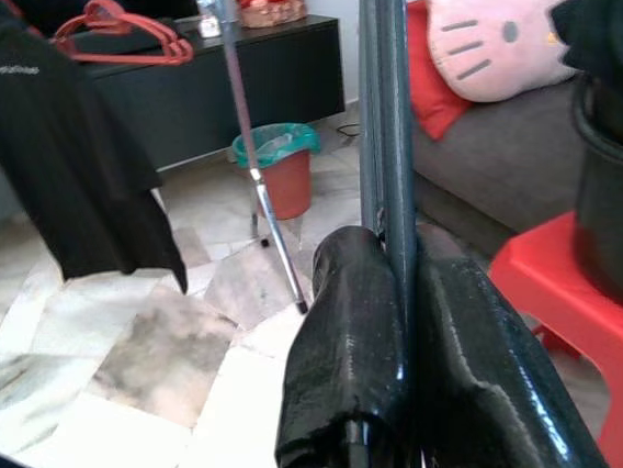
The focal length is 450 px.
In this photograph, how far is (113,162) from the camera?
2.737 ft

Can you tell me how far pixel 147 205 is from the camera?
0.981 metres

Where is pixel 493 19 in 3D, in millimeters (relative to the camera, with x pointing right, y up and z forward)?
(393, 463, 959)

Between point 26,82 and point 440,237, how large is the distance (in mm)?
981

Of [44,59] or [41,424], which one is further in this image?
[41,424]

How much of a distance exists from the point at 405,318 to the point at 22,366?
1347mm

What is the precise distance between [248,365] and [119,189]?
0.481 meters

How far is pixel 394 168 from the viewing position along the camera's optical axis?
8.5 centimetres

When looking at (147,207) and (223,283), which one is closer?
(147,207)

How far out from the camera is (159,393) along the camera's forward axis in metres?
1.010

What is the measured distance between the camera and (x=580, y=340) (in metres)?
0.594

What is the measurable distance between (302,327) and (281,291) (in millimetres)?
1173

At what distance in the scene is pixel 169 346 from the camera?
3.688 ft

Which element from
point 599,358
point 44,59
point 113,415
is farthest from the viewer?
point 113,415

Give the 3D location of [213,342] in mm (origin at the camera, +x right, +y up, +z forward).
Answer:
(-242, -267, 1113)

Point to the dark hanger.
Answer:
(387,122)

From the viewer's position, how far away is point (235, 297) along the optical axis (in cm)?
123.9

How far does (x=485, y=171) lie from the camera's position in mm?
1008
